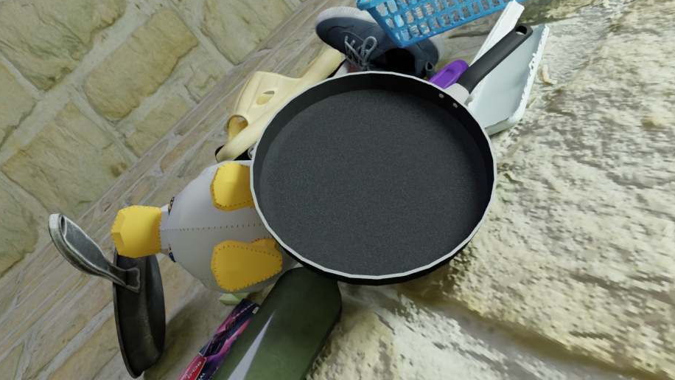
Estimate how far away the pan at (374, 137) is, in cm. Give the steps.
Edge pixels: (251, 160), (495, 160)
Actual size across the line of sight ≈ 23.9 cm
Apparent size = 495 - 251 = 244 px
Focal length ≈ 680 px
Distance = focal length * actual size / apparent size = 680 * 23.9 / 244 = 66.6 cm
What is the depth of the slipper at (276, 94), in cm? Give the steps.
Edge pixels: (215, 159), (338, 51)
Actual size across the line of sight ≈ 24.2 cm
Apparent size = sqrt((338 - 215)^2 + (159 - 51)^2) = 164 px
Distance = focal length * actual size / apparent size = 680 * 24.2 / 164 = 100.3 cm
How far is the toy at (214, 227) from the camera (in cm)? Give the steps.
Edge pixels: (117, 253), (251, 193)
Actual size across the line of sight ≈ 16.3 cm
Apparent size = sqrt((251 - 117)^2 + (253 - 193)^2) = 147 px
Distance = focal length * actual size / apparent size = 680 * 16.3 / 147 = 75.4 cm
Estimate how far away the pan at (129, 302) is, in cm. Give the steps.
Edge pixels: (59, 213), (149, 368)
Actual size across the line of sight ≈ 21.9 cm
Apparent size = sqrt((149 - 59)^2 + (368 - 213)^2) = 179 px
Distance = focal length * actual size / apparent size = 680 * 21.9 / 179 = 83.2 cm
